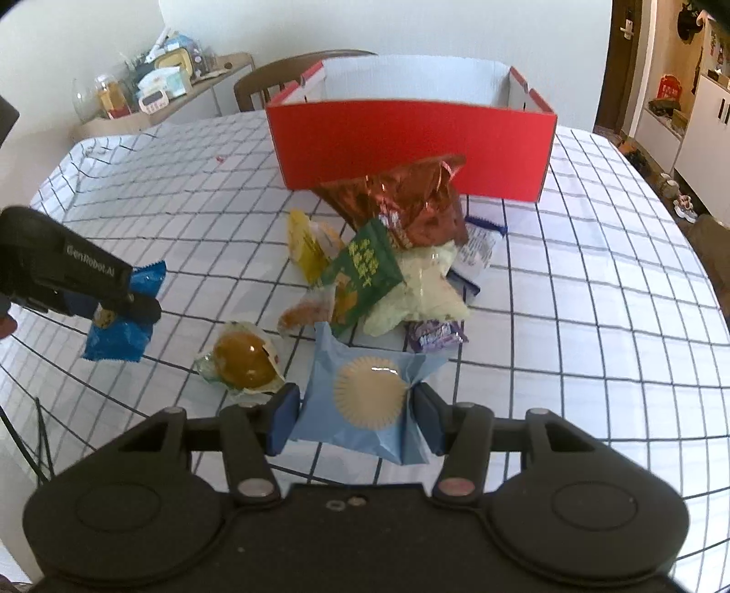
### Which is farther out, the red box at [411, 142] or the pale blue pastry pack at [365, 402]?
the red box

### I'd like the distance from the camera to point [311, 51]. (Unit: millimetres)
roughly 951mm

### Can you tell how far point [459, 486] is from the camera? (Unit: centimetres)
roughly 5.6cm

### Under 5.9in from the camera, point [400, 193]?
no

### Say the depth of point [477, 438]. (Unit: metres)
roughly 0.075m

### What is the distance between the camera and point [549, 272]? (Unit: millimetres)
roughly 265mm

